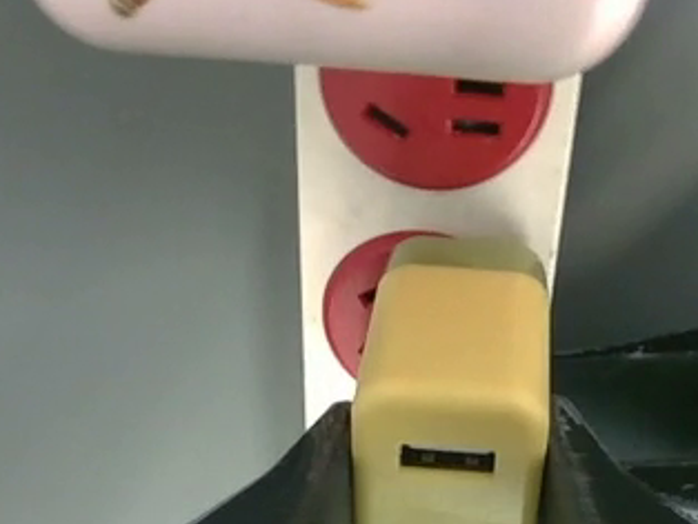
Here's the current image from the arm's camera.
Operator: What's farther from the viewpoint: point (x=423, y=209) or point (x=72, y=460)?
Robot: Point (x=72, y=460).
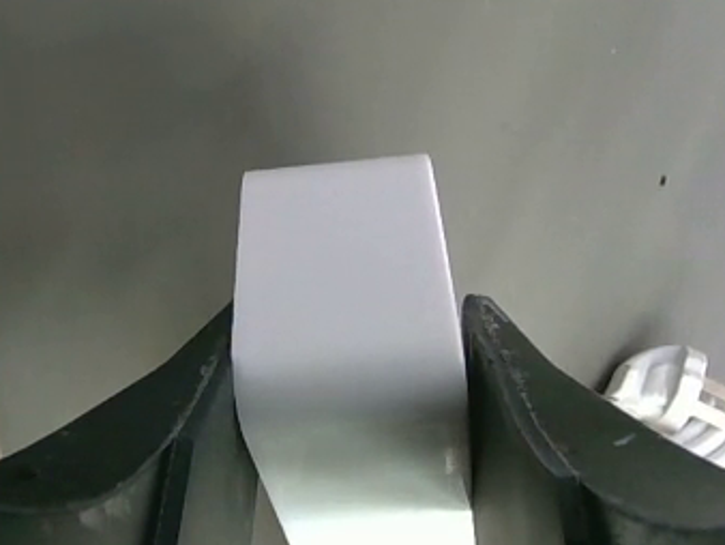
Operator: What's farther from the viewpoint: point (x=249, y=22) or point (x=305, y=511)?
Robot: Point (x=249, y=22).
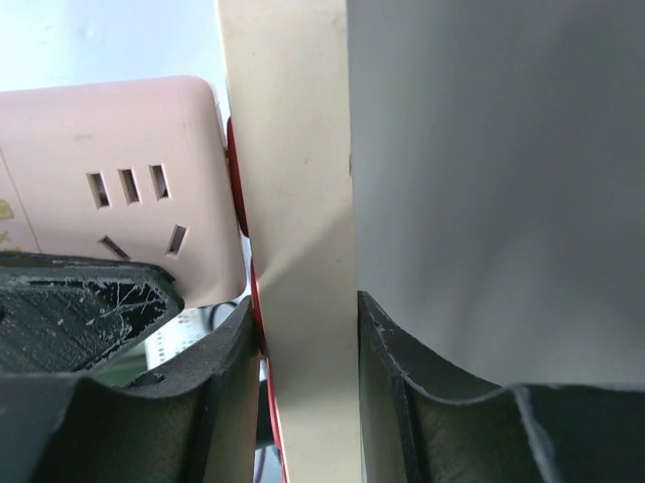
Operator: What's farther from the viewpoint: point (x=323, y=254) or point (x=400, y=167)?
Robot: Point (x=400, y=167).
